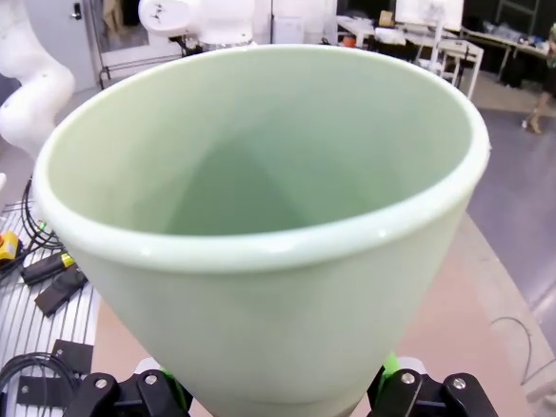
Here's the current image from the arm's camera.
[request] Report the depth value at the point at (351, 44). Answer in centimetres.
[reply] Looks like 283 centimetres.
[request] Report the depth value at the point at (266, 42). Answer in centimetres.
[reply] Looks like 369 centimetres.
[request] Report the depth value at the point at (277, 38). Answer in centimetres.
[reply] Looks like 352 centimetres.
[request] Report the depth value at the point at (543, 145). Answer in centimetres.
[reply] Looks like 274 centimetres.
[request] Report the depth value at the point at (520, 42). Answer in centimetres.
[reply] Looks like 346 centimetres.
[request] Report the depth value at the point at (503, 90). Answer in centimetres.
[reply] Looks like 378 centimetres.
